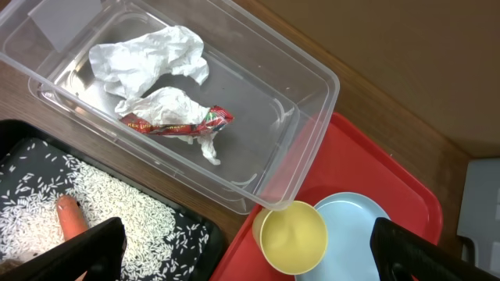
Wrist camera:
[request] How far forward along the gripper's axis does the yellow cup sit relative to the gripper's fingertips? In metres, please. Answer in JSON.
[reply] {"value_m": 0.151}
[request] Along the approach axis, how far is the pale blue plate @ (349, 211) ahead of the jaws? In metres, please. Answer in JSON.
[reply] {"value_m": 0.235}
[request] Is the yellow cup on the gripper's right or left side? Answer in JSON.
[reply] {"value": "right"}
[request] How far is the red wrapper from the end effector fingertips? In metres, please. Answer in JSON.
[reply] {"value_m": 0.219}
[request] Find the left/right offset of the pale blue plate relative to the tips of the gripper. In metres, please. Answer in JSON. Positive means right.
[reply] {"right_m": 0.155}
